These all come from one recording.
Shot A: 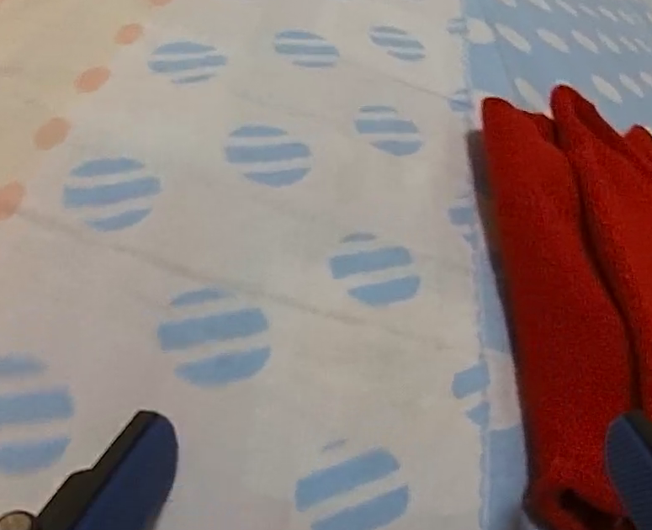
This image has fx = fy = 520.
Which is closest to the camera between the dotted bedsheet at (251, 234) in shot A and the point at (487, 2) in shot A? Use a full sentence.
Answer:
Comparing how far the dotted bedsheet at (251, 234) in shot A and the point at (487, 2) in shot A are from the camera, the nearer is the dotted bedsheet at (251, 234) in shot A.
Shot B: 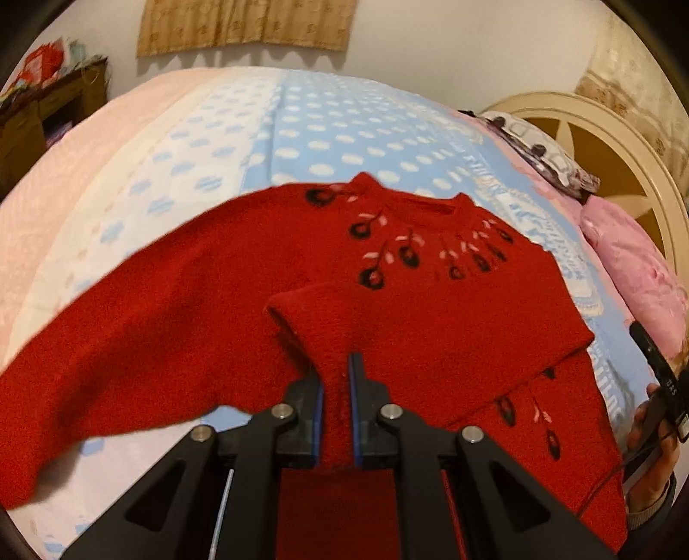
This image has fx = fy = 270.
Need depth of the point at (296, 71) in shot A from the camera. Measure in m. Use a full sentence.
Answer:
Relative to the camera, the point at (296, 71) in shot A sits at a depth of 0.205 m.
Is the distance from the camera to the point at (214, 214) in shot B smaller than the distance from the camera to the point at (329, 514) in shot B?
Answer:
no
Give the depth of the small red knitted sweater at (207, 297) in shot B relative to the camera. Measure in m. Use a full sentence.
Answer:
Seen from the camera, the small red knitted sweater at (207, 297) in shot B lies at a depth of 0.162 m.
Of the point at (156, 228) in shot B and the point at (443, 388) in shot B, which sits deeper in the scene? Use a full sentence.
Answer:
Given the point at (156, 228) in shot B and the point at (443, 388) in shot B, the farther one from the lens is the point at (156, 228) in shot B.
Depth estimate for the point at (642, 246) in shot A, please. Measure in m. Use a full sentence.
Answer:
The point at (642, 246) in shot A lies at roughly 0.175 m from the camera.
